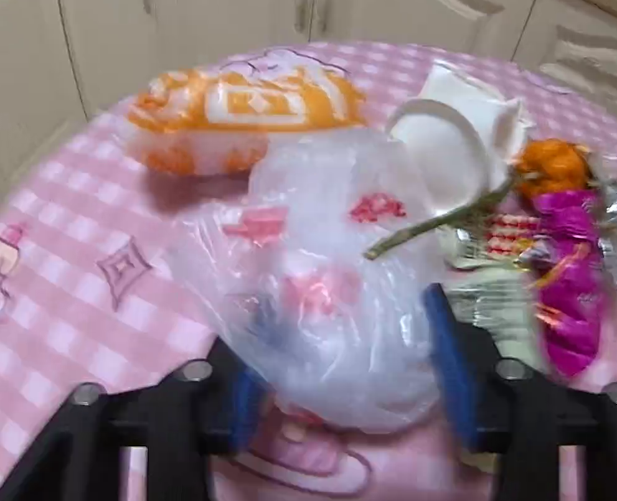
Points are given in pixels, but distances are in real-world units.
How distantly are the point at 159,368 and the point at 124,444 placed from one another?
5.5cm

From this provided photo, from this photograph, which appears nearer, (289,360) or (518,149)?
(289,360)

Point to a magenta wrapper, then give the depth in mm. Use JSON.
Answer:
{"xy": [572, 289], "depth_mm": 121}

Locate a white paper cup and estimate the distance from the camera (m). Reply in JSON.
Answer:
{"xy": [447, 152], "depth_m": 0.148}

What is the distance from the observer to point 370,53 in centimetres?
27.1

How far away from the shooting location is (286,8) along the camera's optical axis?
65.5 cm

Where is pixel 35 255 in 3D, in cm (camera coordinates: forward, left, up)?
(14.7, 12.9, -0.7)

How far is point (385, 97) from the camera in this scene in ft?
0.767

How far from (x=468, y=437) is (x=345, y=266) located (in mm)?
58

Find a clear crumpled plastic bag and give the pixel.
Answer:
[323, 283]

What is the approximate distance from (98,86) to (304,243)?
3.971 ft

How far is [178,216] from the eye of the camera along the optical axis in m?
0.167

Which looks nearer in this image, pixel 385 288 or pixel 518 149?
pixel 385 288

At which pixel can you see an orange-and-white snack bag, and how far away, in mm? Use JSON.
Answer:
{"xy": [242, 115], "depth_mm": 149}

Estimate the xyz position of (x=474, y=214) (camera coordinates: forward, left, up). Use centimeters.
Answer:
(16.0, -7.4, 1.5)

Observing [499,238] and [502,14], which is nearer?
[499,238]

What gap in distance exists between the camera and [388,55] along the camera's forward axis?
10.71 inches

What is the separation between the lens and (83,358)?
12.4cm

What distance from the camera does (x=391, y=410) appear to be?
0.101 m

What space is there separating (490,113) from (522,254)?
6.1 centimetres

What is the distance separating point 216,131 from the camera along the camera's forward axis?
0.147 metres
